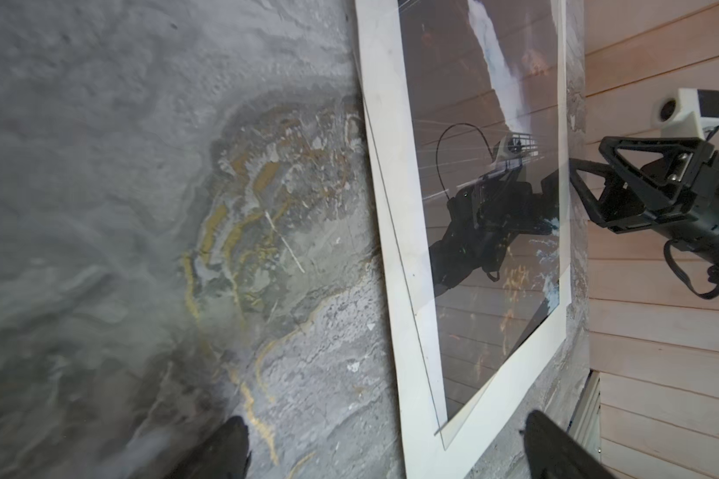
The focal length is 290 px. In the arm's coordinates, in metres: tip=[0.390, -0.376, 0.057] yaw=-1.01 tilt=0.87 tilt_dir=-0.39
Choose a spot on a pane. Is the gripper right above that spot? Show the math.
Pane: at (479, 42)
Spot straight below the gripper: (313, 392)
Gap right in the image ~ 0.121 m
Gap up in the image ~ 0.189 m
Image right, in the arm's axes = (cos(yaw), sin(yaw)) = (cos(-1.01), sin(-1.01)) = (0.532, -0.847)
Image up, in the arm's axes = (-sin(yaw), cos(yaw)) = (0.847, 0.532)
Move = gap right * image right + gap up * image up = 0.121 * (0.532, -0.847) + 0.189 * (0.847, 0.532) = (0.224, -0.002) m
Goal = tip + move = (0.390, -0.376) + (0.224, -0.002) = (0.614, -0.378) m
Distance to move = sqrt(0.224**2 + (-0.002)**2) = 0.224 m
Lined up (within 0.02 m)? 0.224 >= 0.02, so no
